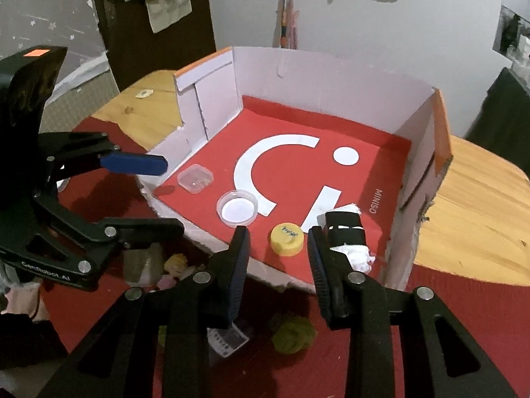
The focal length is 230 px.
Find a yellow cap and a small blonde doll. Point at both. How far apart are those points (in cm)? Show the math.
Yellow cap: pixel (287, 238), depth: about 19.7 cm
Small blonde doll: pixel (175, 265), depth: about 18.3 cm
Offset across the image: about 10.3 cm
Depth offset = 19.7 - 18.3 = 1.4 cm
Distance = sqrt(offset across the image^2 + depth offset^2) = sqrt(10.3^2 + 1.4^2) = 10.4 cm
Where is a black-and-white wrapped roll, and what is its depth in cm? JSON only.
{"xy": [348, 235], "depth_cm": 18.2}
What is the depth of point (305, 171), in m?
0.274
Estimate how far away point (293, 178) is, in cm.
26.6
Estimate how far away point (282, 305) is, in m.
0.174
